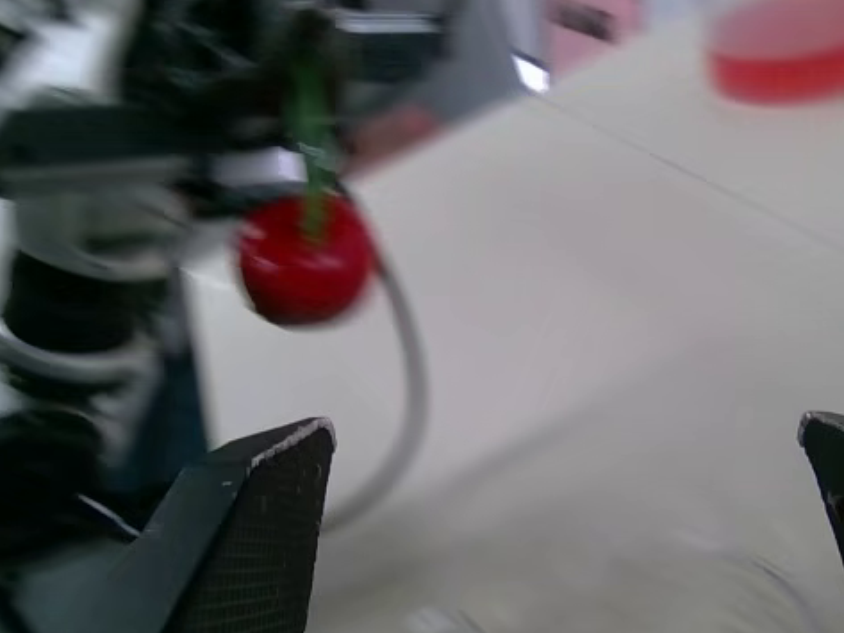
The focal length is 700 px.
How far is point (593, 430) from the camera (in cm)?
37.1
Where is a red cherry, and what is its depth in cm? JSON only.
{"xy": [302, 279], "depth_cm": 13.8}
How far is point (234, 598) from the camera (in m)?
0.065
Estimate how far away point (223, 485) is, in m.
0.070
